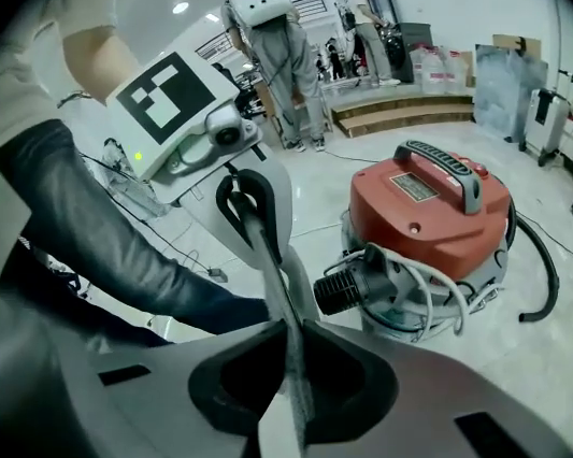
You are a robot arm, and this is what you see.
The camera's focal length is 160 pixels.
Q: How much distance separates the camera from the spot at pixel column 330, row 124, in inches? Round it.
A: Close to 65 in.
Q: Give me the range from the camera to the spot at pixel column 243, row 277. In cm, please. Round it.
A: About 80 cm.
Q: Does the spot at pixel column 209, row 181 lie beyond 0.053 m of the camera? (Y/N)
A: Y
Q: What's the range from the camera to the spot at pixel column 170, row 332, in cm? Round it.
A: It's about 76 cm away.
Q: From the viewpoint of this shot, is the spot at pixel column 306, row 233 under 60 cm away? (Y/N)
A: N
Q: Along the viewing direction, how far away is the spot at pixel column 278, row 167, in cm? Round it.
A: Looks like 14 cm.
